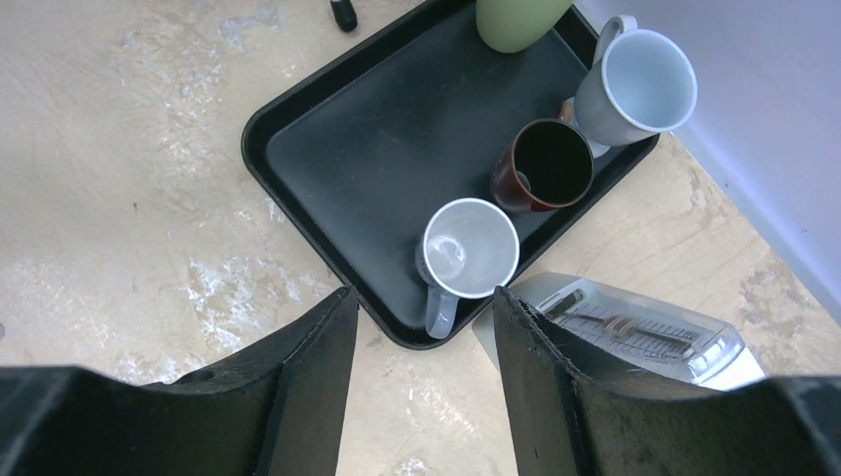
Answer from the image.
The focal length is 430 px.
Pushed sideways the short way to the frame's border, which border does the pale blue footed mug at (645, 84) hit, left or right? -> right
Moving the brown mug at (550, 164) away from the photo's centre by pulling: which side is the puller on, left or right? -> right
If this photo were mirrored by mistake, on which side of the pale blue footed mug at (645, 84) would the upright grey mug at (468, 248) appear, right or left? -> right
